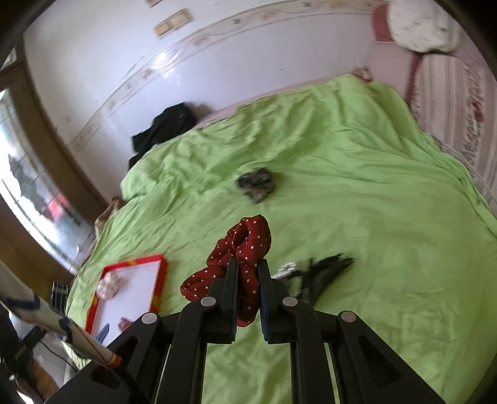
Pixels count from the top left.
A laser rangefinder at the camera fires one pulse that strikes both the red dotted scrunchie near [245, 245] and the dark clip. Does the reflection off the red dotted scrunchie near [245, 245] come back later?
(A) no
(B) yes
(A) no
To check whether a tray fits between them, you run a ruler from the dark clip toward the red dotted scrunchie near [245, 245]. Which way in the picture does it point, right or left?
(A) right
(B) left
(B) left
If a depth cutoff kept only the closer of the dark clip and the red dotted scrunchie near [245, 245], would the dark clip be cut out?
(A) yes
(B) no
(A) yes
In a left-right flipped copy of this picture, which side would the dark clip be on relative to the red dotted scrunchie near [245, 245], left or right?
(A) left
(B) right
(A) left
